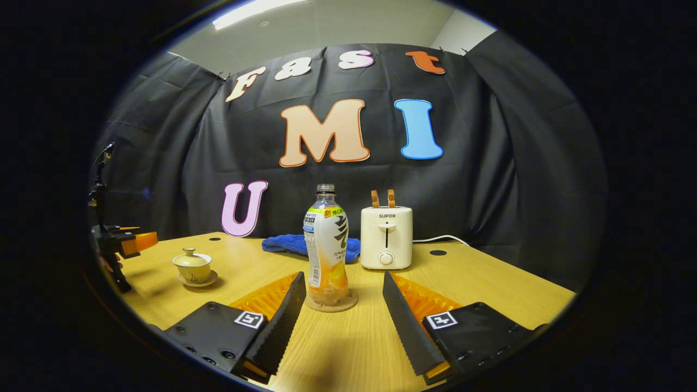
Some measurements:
**Question:** If I drew a straight line from the round coaster @ (332, 302) to the blue towel @ (294, 244), how long would it be? Answer in a sentence.
**Answer:** In the real scene, the round coaster @ (332, 302) and the blue towel @ (294, 244) are separated by 29.5 cm, point to point.

**Question:** Measure the surface at (372, 140) to the white toaster @ (386, 237), straight line. Answer in a sentence.
**Answer:** Between the surface at (372, 140) and the white toaster @ (386, 237), the distance is 41.7 cm.

**Question:** The blue towel @ (294, 244) is how far from the camera? Answer in a sentence.
**Answer:** The image puts the blue towel @ (294, 244) at a depth of 48.2 cm.

**Question:** How far back from the lens is the round coaster @ (332, 302)? Answer in a sentence.
**Answer:** The range from the camera to the round coaster @ (332, 302) is 22.3 cm.

